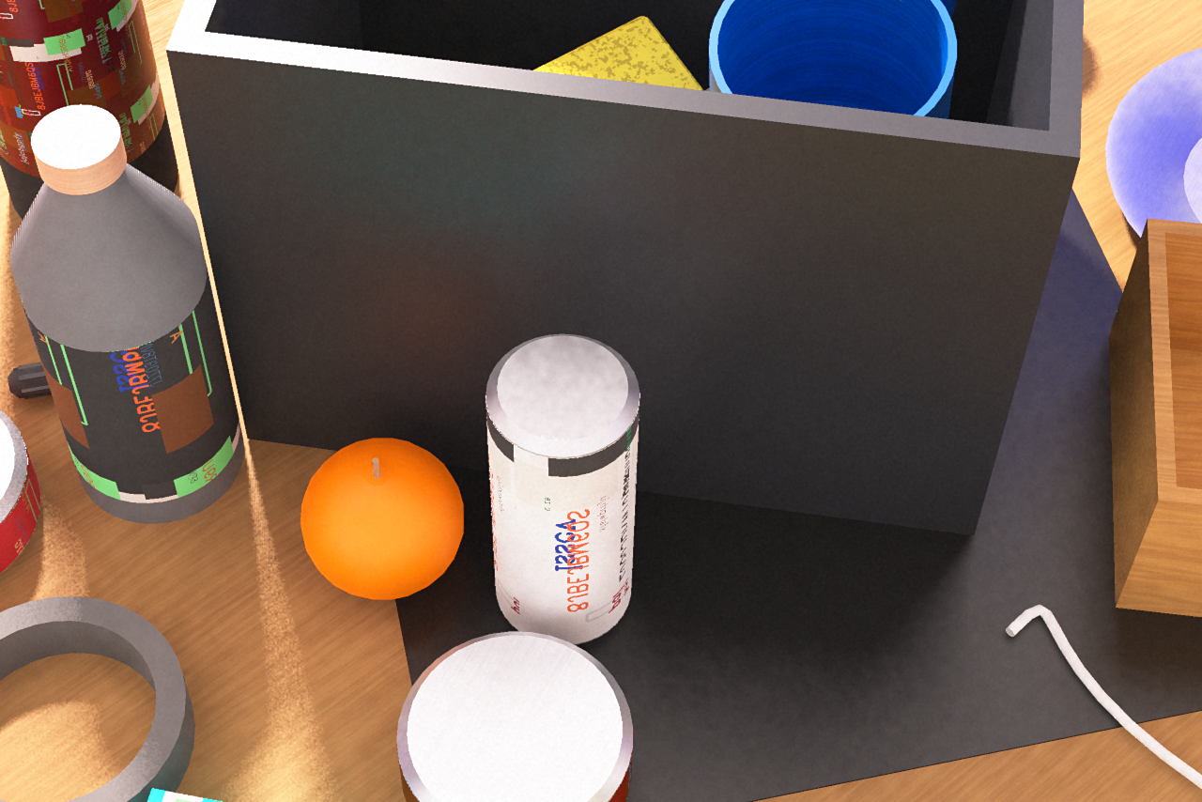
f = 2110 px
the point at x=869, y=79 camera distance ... 824 mm
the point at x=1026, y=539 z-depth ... 847 mm
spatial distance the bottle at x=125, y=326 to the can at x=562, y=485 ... 168 mm
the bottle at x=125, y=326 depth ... 749 mm
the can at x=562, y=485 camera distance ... 723 mm
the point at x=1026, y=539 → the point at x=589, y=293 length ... 216 mm
